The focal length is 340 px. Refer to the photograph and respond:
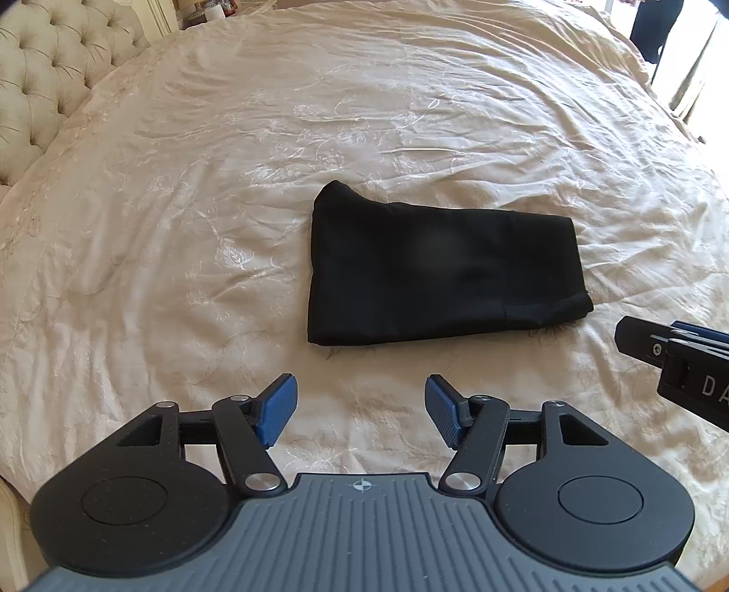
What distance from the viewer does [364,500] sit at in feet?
0.185

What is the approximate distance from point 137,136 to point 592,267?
887 mm

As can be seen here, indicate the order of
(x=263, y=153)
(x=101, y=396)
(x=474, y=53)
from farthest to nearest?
(x=474, y=53) > (x=263, y=153) > (x=101, y=396)

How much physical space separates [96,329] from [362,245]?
40.3 centimetres

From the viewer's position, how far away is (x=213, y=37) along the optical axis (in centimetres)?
77.5

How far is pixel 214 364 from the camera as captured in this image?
336mm

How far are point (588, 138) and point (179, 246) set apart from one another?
70.2cm

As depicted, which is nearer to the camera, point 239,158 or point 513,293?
point 513,293

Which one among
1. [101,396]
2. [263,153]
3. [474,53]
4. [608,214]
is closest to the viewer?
[101,396]

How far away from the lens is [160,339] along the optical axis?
0.357 metres

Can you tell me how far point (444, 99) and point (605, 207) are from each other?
0.334 m

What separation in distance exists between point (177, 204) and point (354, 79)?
1.413 feet

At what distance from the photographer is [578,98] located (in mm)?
524

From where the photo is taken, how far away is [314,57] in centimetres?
66.7

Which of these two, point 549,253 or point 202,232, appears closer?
point 549,253

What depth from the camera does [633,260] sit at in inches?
13.50

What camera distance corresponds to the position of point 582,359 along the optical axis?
11.84 inches

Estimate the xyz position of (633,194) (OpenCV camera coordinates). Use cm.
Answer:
(43.4, -17.4, 38.6)

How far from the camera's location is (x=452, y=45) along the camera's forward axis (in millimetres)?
650

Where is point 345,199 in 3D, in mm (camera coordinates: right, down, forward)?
(-21, -128, 402)

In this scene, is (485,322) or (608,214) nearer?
(485,322)

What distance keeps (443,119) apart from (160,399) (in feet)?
1.888

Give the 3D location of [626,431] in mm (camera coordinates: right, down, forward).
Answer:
(282, 138, 255)
